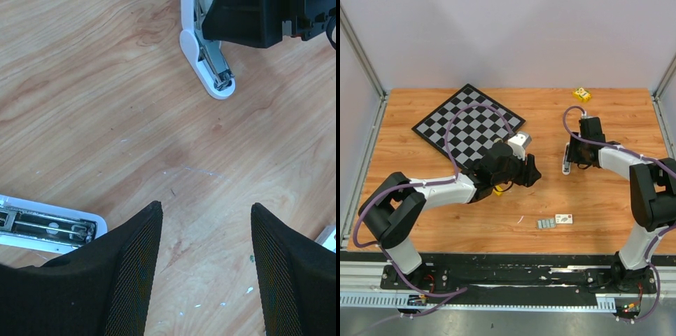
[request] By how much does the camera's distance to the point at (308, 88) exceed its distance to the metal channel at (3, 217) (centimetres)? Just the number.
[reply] 11.5
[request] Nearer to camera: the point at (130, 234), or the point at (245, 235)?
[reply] point at (130, 234)
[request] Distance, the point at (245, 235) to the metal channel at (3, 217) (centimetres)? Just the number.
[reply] 17.6
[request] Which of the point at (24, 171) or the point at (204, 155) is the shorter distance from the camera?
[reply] point at (24, 171)
